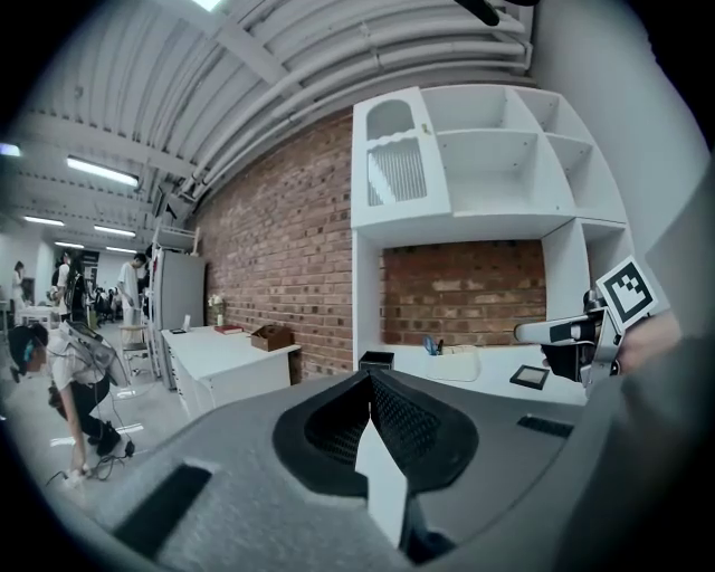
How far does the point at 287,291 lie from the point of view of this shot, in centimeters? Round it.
103 centimeters
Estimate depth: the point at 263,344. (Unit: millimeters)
830 millimeters
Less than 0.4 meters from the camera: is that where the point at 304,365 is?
no
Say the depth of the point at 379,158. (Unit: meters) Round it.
0.49 meters
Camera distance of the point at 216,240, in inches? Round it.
62 inches
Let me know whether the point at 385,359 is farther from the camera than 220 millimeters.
yes
